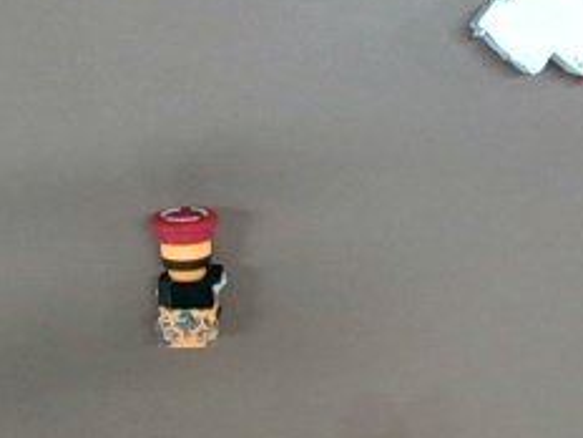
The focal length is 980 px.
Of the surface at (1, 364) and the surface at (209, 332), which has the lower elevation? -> The surface at (1, 364)
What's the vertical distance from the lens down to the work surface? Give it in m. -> About 0.567 m
